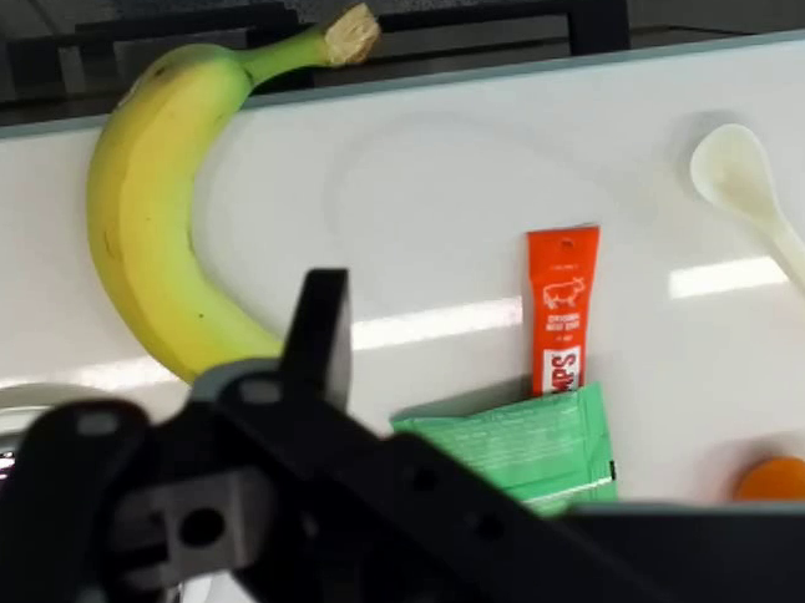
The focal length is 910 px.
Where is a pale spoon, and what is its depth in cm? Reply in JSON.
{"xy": [737, 173], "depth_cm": 43.3}
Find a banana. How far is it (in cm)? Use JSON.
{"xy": [140, 223], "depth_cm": 36.5}
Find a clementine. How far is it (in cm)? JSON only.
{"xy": [784, 482], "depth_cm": 45.9}
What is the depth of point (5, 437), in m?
0.392
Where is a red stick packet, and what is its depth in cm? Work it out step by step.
Location: (560, 299)
Edge pixels: (562, 229), (567, 389)
Apparent size = sqrt((567 - 562)^2 + (389 - 229)^2) = 160 px
Physical size: about 7.7 cm
Distance = focal length * physical size / apparent size = 910 * 7.7 / 160 = 43.8 cm
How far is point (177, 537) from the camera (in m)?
0.114
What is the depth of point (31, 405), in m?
0.401
